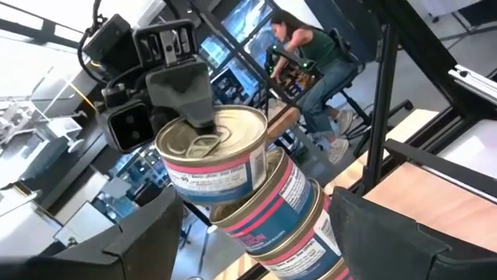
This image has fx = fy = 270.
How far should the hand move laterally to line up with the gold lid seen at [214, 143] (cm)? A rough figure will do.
2 centimetres left

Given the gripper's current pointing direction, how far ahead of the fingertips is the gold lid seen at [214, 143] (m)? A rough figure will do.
Roughly 0.09 metres

